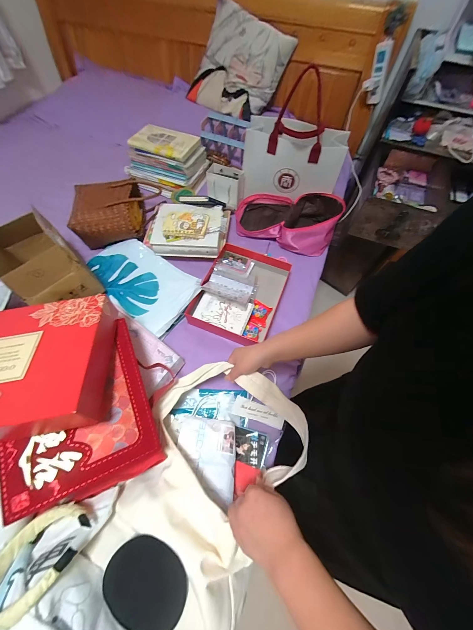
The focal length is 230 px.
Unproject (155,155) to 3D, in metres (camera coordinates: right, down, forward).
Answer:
(-0.314, -0.625, 0.910)

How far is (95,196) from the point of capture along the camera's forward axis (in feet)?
2.552

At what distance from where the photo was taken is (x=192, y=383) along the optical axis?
557mm

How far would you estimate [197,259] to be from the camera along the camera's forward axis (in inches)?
31.60

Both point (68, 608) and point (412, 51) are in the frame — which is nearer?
point (68, 608)

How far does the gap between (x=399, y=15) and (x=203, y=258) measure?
0.902m

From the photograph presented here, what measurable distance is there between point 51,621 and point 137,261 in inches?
30.13

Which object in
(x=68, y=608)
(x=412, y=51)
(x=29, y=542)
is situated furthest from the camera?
(x=412, y=51)

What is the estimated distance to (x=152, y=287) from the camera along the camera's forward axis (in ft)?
2.466

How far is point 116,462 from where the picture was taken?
413mm

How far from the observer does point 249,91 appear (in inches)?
39.89

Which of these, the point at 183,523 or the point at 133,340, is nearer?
the point at 183,523

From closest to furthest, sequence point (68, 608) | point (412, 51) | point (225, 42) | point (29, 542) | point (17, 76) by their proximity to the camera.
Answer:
point (68, 608) < point (29, 542) < point (412, 51) < point (225, 42) < point (17, 76)

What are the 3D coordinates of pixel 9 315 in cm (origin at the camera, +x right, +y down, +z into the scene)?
(-45.1, -0.1, 46.5)

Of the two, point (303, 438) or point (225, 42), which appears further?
point (225, 42)

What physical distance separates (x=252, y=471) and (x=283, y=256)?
0.647 m

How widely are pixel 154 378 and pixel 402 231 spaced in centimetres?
86.3

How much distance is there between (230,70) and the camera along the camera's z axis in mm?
998

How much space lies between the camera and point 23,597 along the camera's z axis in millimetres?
304

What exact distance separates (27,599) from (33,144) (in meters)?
1.785

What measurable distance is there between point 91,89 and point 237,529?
6.035ft

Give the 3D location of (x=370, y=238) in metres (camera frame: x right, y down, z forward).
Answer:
(0.468, -0.270, 0.814)

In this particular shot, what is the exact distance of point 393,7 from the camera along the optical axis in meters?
0.646
